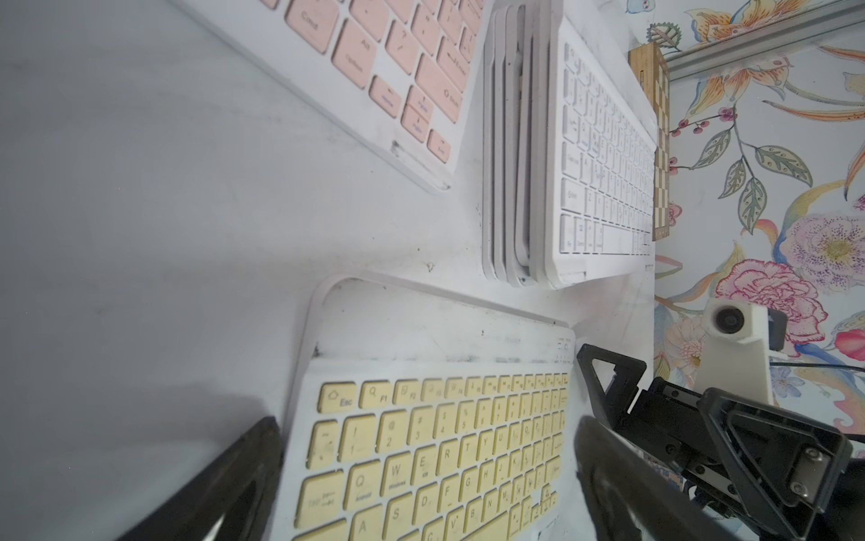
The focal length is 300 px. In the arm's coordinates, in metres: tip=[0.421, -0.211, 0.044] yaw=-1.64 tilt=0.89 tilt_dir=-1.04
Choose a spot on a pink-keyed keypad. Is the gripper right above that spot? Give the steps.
Pink-keyed keypad: pixel (401, 57)
Spot straight below the gripper: (372, 402)
Gap right in the image ≈ 0.015 m
Gap up in the image ≈ 0.129 m
Image right, in the arm's axes = (cos(yaw), sin(yaw)) = (cos(-1.64), sin(-1.64)) = (-0.069, -0.998)
Image up, in the arm's axes = (-sin(yaw), cos(yaw)) = (0.998, -0.069)
Move = gap right × image right + gap up × image up = 0.015 × (-0.069, -0.998) + 0.129 × (0.998, -0.069) = (0.128, -0.024) m
New position = tip + move = (0.421, -0.211) + (0.128, -0.024) = (0.549, -0.235) m
Length of the move = √(0.128² + (-0.024)²) = 0.130 m
Lined up (within 0.02 m)? 0.130 ≥ 0.02, so no
